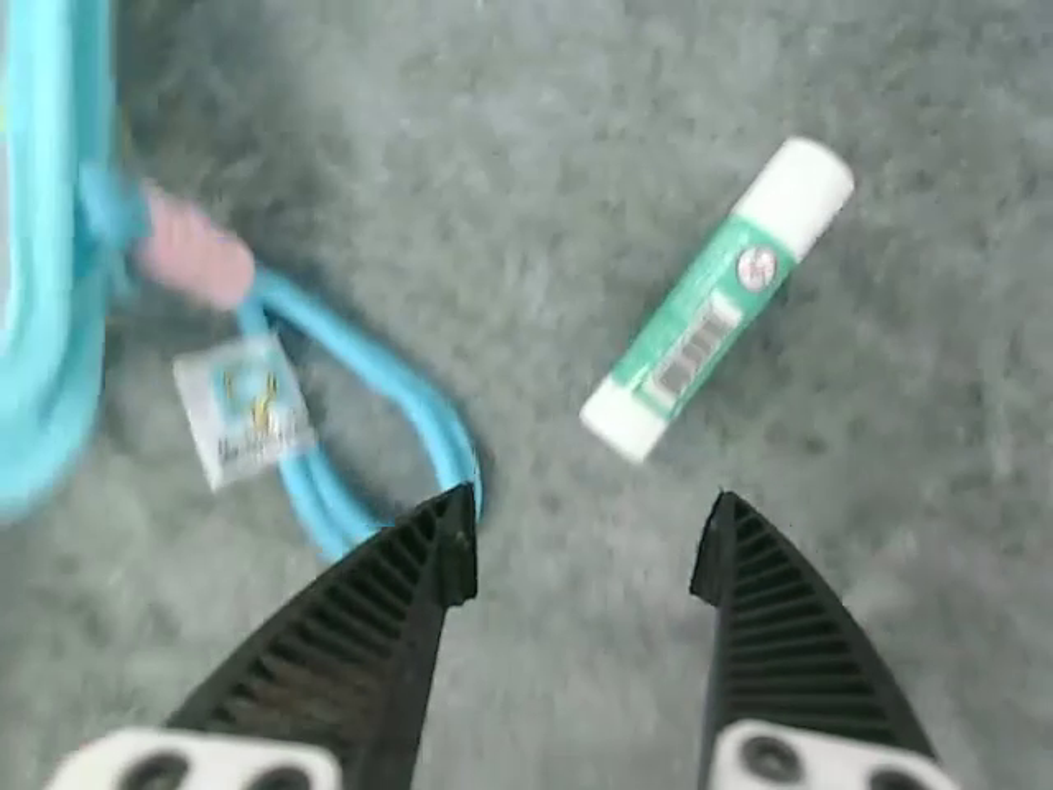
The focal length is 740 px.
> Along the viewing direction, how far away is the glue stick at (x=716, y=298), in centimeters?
18.2 centimeters
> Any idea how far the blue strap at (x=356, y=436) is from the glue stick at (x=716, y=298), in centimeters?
9.8 centimeters
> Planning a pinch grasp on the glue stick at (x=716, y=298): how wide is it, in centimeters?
2.0 centimeters
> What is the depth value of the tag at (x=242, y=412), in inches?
7.6 inches
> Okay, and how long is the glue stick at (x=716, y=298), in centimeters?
9.0 centimeters
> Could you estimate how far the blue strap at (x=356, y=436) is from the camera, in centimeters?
19.4 centimeters
